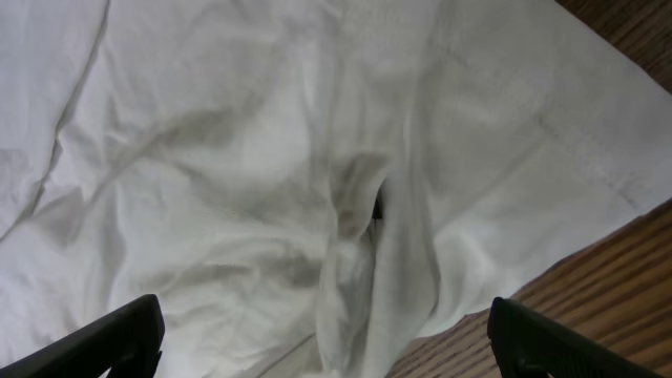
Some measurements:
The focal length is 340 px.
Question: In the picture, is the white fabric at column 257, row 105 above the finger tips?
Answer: yes

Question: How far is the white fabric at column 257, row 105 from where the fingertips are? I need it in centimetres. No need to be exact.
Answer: 9 centimetres

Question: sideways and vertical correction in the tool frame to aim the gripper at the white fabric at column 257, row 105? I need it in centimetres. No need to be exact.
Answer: left: 3 centimetres; up: 4 centimetres

